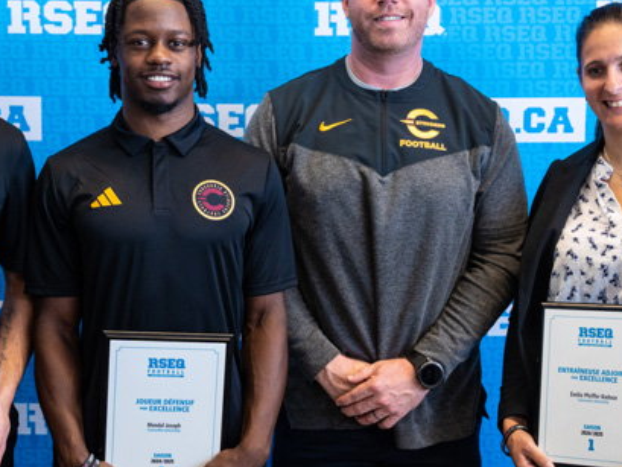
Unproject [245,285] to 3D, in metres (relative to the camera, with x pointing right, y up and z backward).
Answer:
(-0.13, -0.10, -1.82)

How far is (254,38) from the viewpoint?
2575 millimetres

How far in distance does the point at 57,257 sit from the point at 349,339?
0.66m

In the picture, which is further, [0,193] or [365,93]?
[365,93]

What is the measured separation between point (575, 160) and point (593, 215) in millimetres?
146

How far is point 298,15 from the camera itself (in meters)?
2.58

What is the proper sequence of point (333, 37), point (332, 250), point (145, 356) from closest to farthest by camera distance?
point (145, 356) < point (332, 250) < point (333, 37)

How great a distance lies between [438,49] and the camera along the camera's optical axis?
2607 millimetres

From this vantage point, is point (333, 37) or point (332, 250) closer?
point (332, 250)

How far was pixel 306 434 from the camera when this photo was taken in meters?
2.05

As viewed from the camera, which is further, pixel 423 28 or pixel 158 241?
pixel 423 28

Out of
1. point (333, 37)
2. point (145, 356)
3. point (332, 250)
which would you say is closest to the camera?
point (145, 356)

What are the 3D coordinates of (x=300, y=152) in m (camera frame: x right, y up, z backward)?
(-0.02, 0.18, -2.02)

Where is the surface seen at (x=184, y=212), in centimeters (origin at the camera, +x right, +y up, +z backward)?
(-24, 4, -173)

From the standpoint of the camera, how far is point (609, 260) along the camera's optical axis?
1.78 meters

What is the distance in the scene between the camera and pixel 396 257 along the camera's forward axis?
1.98 meters

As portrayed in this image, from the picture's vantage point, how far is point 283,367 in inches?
71.9

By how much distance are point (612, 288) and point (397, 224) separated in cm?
45

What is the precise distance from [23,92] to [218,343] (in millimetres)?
1215

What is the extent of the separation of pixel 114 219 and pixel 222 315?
0.28 meters

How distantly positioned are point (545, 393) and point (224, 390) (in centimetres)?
63

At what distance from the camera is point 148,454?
5.63ft

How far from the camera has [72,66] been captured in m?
2.55
